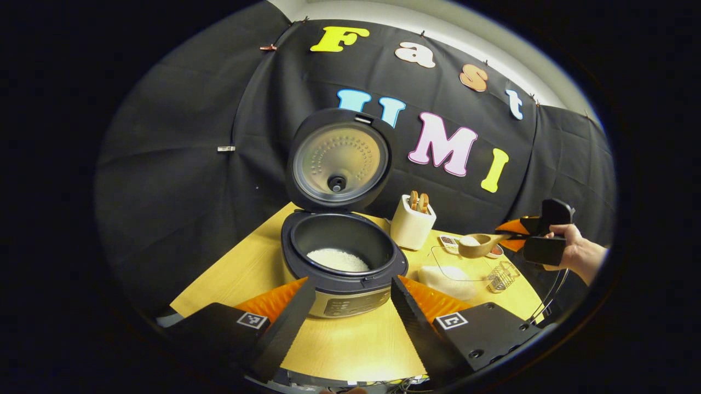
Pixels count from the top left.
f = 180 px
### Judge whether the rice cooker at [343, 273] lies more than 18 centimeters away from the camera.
yes

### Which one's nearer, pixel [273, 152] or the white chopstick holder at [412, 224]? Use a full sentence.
Between pixel [273, 152] and the white chopstick holder at [412, 224], the one that comes first in depth is the white chopstick holder at [412, 224].

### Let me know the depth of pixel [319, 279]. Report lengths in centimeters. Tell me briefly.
The camera sees pixel [319, 279] at a depth of 22.9 centimeters.

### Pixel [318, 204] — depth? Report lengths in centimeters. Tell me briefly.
The distance from the camera to pixel [318, 204] is 40.0 centimeters.

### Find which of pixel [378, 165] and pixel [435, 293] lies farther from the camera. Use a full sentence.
Of pixel [378, 165] and pixel [435, 293], the more remote from the camera is pixel [378, 165].

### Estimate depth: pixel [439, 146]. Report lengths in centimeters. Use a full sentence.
In this image, the depth of pixel [439, 146] is roughly 75.3 centimeters.

